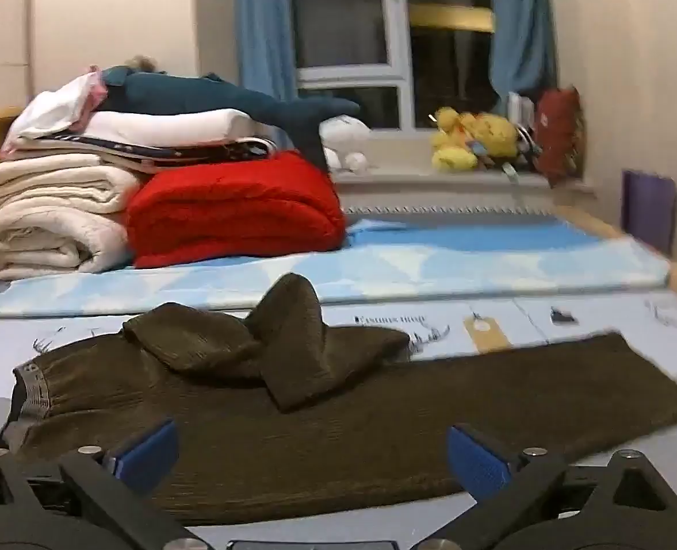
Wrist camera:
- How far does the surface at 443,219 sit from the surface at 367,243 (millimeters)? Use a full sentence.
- The Euclidean distance from the surface at 367,243 to the surface at 443,219 measures 370 mm.
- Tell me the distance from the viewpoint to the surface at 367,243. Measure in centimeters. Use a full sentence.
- The camera sees the surface at 367,243 at a depth of 113.6 cm.
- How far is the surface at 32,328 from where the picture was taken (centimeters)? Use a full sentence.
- In this image, the depth of the surface at 32,328 is roughly 77.2 cm.
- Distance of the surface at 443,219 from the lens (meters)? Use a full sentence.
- From the viewpoint of this photo, the surface at 443,219 is 1.370 m away.
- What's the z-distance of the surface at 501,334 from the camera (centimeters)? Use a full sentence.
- Measured from the camera, the surface at 501,334 is 66.3 cm away.
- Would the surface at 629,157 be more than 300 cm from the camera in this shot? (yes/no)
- no
